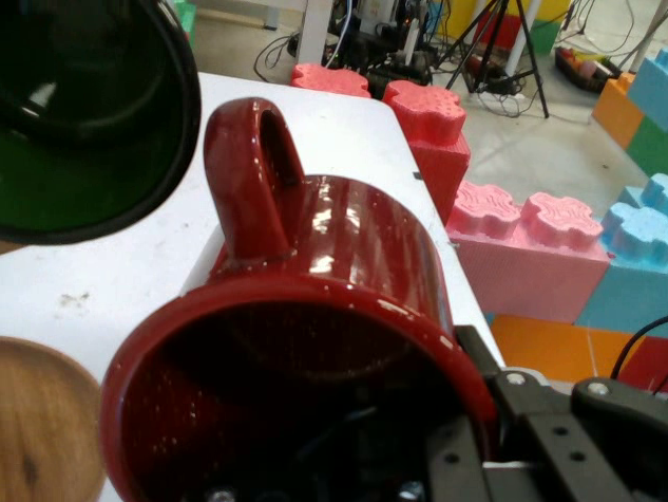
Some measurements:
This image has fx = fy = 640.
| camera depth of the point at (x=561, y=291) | 115.0 cm |
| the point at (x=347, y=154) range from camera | 68.8 cm |
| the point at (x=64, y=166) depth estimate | 22.5 cm |
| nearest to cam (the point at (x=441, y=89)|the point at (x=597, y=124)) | the point at (x=441, y=89) |
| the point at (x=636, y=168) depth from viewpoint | 231.1 cm |
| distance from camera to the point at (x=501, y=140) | 227.1 cm |
